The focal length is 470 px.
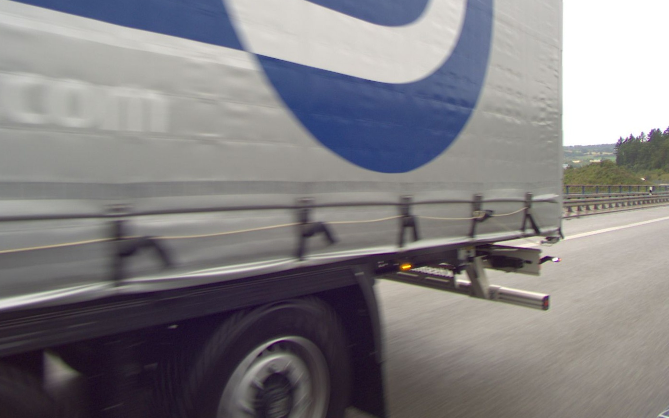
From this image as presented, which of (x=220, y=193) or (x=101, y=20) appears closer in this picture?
(x=101, y=20)

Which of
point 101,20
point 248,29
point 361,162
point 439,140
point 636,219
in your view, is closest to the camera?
point 101,20

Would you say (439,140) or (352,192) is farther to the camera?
(439,140)

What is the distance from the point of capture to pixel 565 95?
402 cm

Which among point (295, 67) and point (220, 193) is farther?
point (295, 67)

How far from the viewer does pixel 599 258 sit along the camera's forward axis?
32.2 ft

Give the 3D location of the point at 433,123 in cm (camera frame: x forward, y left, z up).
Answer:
(277, -56, 48)

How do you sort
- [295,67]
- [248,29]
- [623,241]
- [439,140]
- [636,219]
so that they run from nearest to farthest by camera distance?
[248,29], [295,67], [439,140], [623,241], [636,219]

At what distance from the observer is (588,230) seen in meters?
15.3

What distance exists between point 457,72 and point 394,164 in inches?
34.6

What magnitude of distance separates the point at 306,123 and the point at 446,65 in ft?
4.12

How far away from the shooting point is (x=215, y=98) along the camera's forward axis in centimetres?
161

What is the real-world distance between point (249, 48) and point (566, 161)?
3157mm

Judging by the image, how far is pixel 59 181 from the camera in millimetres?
1275

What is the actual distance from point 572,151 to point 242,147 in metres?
3.38

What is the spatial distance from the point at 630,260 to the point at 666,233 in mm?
6312

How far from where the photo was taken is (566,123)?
4.09 m

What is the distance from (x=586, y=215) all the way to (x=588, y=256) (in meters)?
13.8

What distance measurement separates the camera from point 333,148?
2183 mm

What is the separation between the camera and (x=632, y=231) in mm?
15296

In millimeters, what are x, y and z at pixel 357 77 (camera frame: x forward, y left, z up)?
(2014, -93, 541)

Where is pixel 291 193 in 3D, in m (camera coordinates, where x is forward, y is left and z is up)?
(1.92, 0.18, 0.06)

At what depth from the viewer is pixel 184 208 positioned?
164cm
